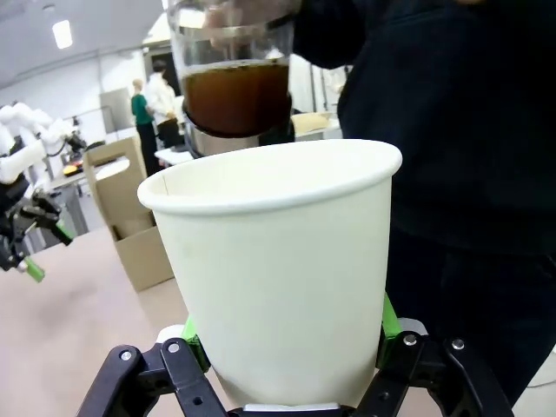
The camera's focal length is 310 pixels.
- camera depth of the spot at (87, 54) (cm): 464.5
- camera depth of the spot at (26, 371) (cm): 28.9
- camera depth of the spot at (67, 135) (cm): 175.8
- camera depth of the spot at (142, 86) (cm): 423.0
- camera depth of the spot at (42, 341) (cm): 34.7
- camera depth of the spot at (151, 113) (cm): 394.4
